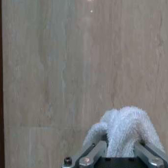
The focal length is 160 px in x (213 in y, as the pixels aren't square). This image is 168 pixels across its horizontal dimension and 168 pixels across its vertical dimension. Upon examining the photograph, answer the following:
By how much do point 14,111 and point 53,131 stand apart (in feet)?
0.317

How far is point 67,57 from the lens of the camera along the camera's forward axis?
0.382 metres

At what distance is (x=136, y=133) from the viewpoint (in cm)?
16.9

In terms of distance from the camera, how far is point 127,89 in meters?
0.370

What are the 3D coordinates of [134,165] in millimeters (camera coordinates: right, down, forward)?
(45, 54, 136)

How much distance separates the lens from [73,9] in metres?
0.375

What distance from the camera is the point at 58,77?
0.387m

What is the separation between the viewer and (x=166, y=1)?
35.1 cm

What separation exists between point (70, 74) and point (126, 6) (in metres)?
0.175

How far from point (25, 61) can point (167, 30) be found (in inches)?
13.23

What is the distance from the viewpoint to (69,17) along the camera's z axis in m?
0.377

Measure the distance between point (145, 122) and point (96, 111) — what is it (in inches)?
8.23

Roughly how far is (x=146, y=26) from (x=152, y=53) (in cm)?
5.0

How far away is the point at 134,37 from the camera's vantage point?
1.189 feet

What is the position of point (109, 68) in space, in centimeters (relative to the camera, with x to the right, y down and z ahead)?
(6.0, -2.7, 37.2)

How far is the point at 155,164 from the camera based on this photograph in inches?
4.93

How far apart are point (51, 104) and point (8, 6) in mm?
192

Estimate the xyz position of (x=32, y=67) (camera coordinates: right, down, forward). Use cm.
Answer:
(-11.8, -2.8, 39.2)
